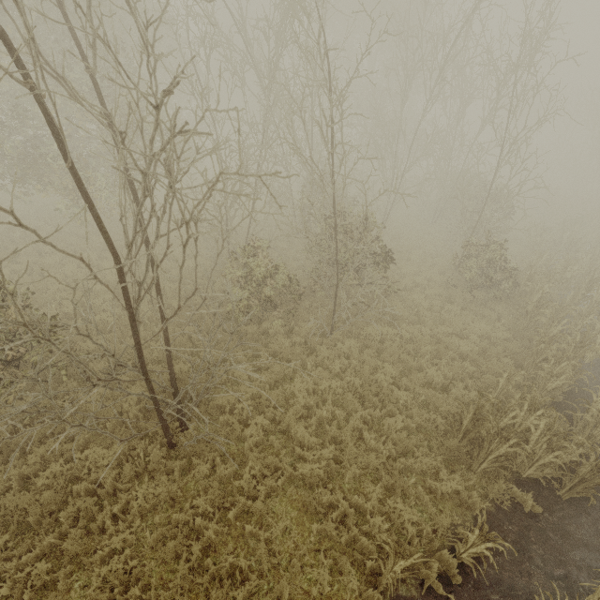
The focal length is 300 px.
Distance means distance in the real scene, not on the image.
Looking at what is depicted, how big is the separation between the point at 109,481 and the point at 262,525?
310cm

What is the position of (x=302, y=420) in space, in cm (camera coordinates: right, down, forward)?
(6, 300, 747)

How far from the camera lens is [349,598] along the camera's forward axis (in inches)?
196

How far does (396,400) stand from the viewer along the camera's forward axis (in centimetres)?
777

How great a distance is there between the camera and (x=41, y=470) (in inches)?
226

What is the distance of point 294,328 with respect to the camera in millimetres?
10383

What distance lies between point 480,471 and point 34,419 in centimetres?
1047

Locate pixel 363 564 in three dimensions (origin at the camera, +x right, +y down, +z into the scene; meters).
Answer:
(1.13, 4.73, 5.36)

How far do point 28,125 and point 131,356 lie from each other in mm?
11695

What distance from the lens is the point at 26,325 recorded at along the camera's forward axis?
3.34m

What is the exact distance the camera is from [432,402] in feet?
26.2

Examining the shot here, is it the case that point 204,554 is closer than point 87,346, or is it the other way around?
point 204,554

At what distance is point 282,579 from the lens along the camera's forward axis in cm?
471

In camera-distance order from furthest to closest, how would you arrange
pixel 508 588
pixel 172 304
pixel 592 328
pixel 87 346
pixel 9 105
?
pixel 9 105 > pixel 592 328 > pixel 172 304 > pixel 87 346 > pixel 508 588

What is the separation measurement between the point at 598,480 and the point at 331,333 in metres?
6.91

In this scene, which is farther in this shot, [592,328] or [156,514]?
[592,328]

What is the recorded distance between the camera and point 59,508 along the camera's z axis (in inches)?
223

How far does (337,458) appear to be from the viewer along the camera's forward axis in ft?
22.4

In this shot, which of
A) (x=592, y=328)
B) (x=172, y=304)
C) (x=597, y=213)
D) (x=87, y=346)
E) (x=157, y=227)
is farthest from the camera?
(x=597, y=213)

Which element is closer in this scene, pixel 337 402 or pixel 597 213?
pixel 337 402

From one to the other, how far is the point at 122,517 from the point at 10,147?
538 inches

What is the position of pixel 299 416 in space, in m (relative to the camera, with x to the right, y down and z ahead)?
(-0.01, 3.03, 7.80)

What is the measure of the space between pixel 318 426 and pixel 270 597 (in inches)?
131
